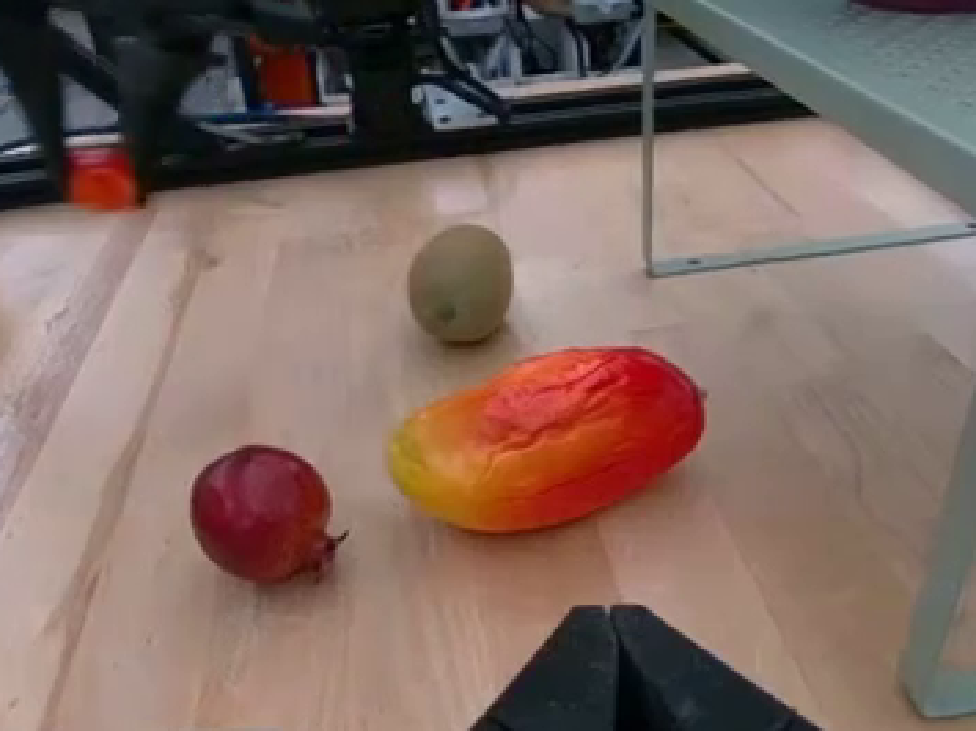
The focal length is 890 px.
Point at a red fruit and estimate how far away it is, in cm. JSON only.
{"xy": [259, 498], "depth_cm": 30.5}
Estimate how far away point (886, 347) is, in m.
0.428
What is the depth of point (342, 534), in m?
0.345
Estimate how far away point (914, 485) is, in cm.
34.7
